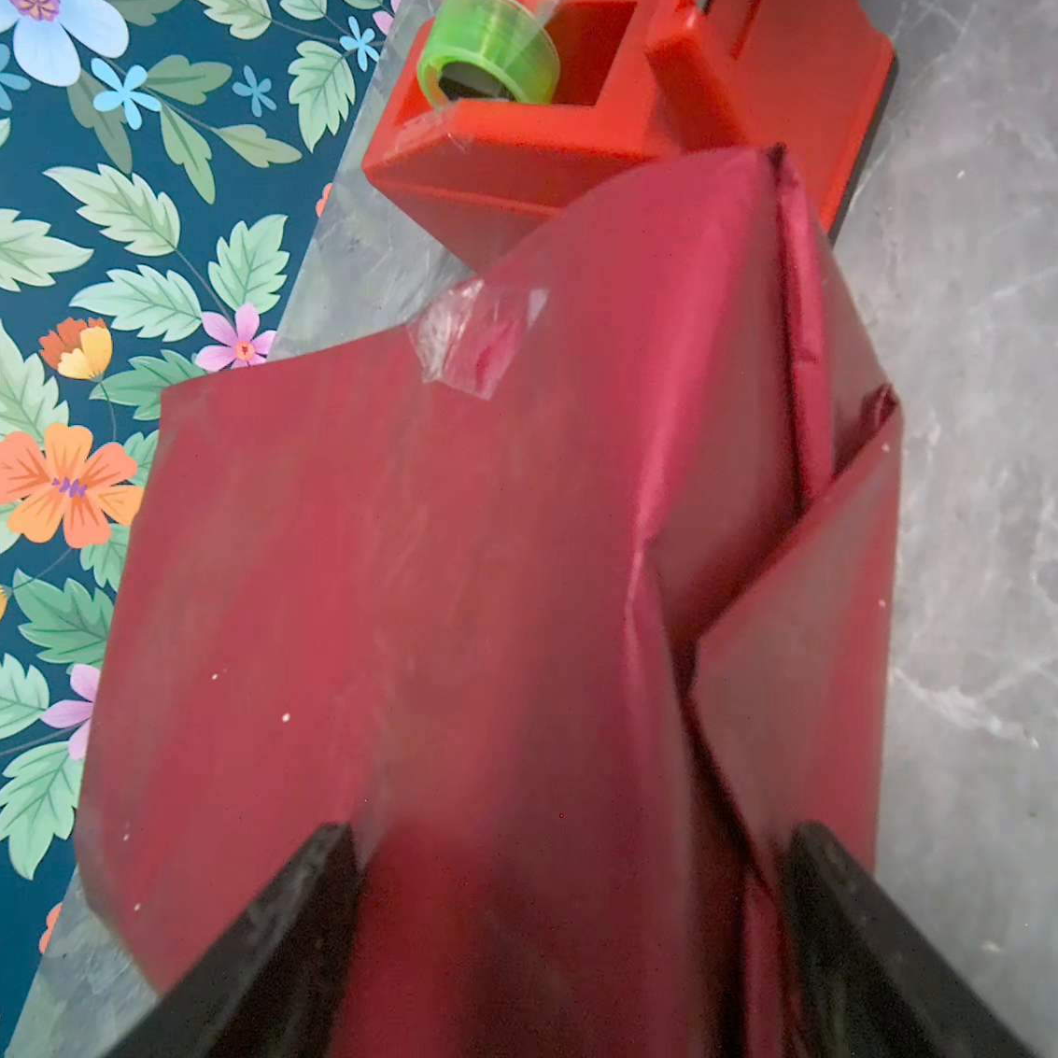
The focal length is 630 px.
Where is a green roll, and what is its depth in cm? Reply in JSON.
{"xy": [490, 51], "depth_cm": 17.2}
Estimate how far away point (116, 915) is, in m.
0.146
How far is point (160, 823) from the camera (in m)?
0.142
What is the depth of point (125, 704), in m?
0.168
